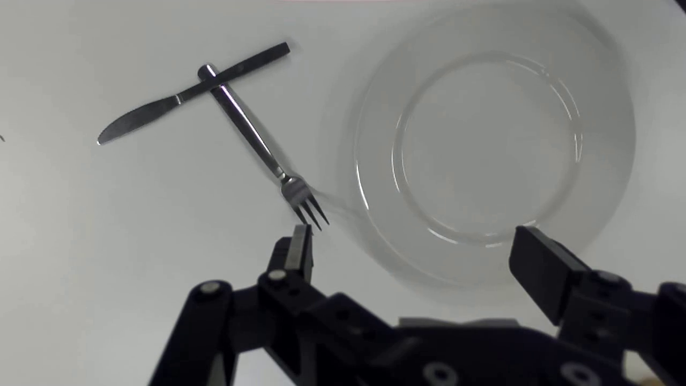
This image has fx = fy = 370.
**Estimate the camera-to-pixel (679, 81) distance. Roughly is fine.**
approx. 35cm

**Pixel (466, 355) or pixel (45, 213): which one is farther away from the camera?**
pixel (45, 213)

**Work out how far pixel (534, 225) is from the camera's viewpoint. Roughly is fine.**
approx. 36cm

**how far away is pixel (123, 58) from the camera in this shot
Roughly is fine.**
approx. 34cm

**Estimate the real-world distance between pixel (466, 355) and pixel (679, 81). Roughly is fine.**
approx. 43cm

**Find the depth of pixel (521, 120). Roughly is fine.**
approx. 35cm

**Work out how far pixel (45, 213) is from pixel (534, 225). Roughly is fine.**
approx. 48cm

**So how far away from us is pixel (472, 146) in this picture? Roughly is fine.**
approx. 35cm

